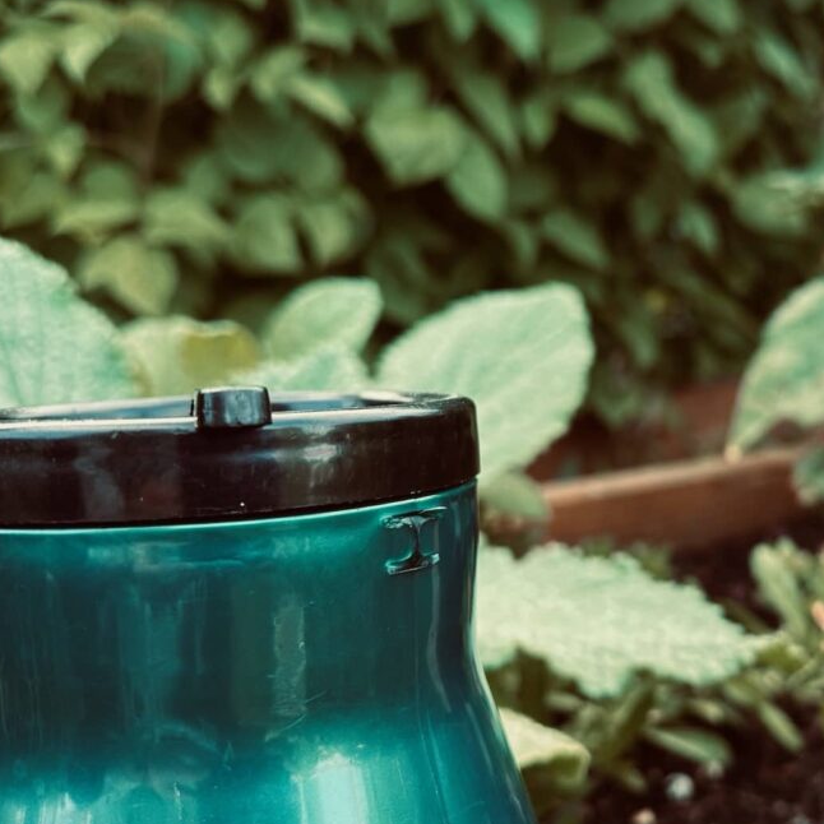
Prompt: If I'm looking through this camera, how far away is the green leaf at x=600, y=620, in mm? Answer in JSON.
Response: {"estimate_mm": 557}

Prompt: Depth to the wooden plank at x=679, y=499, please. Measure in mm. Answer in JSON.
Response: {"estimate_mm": 937}

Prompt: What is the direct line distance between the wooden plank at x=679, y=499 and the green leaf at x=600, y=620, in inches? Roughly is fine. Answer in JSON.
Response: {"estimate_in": 15}

